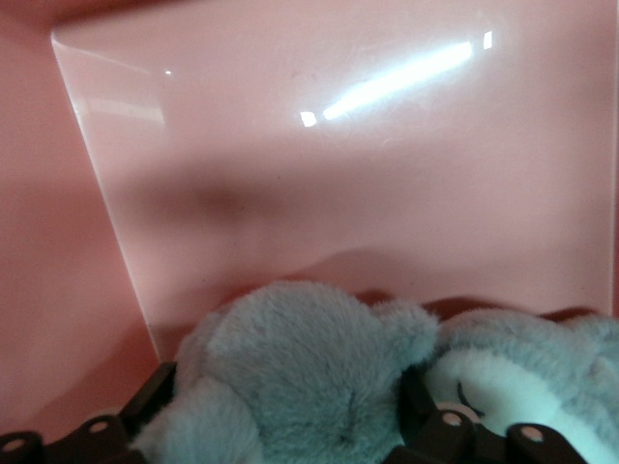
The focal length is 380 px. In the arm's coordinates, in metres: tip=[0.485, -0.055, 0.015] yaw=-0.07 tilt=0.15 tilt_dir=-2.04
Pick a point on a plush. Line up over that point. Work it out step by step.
Plush: pixel (288, 374)
Going straight down, the gripper lands at: (291, 346)
Gap right in the image ≈ 0.006 m
Gap up in the image ≈ 0.025 m (measured in the arm's xy plane; from this camera angle, the point appears below the landing spot)
Image right, in the arm's axes = (cos(yaw), sin(yaw)) = (cos(-0.07), sin(-0.07)) = (0.998, -0.070)
Image up, in the arm's axes = (-sin(yaw), cos(yaw)) = (0.070, 0.998)
Move = gap right × image right + gap up × image up = 0.006 × (0.998, -0.070) + 0.025 × (0.070, 0.998) = (0.008, 0.025) m
Goal = tip + move = (0.485, -0.055) + (0.008, 0.025) = (0.493, -0.030) m
Length of the move = √(0.008² + 0.025²) = 0.026 m
Lined up already (within 0.02 m)? 0.026 ≥ 0.02, so no
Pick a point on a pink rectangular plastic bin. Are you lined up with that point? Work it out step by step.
Pink rectangular plastic bin: pixel (203, 150)
Going straight down, the gripper lands at: (291, 346)
Gap right in the image ≈ -0.034 m
Gap up in the image ≈ 0.094 m
Image right, in the arm's axes = (cos(yaw), sin(yaw)) = (cos(-0.07), sin(-0.07)) = (0.998, -0.070)
Image up, in the arm's axes = (-sin(yaw), cos(yaw)) = (0.070, 0.998)
Move = gap right × image right + gap up × image up = -0.034 × (0.998, -0.070) + 0.094 × (0.070, 0.998) = (-0.027, 0.096) m
Goal = tip + move = (0.485, -0.055) + (-0.027, 0.096) = (0.458, 0.041) m
Length of the move = √((-0.027)² + 0.096²) = 0.100 m
Lined up (within 0.02 m)? 0.100 ≥ 0.02, so no
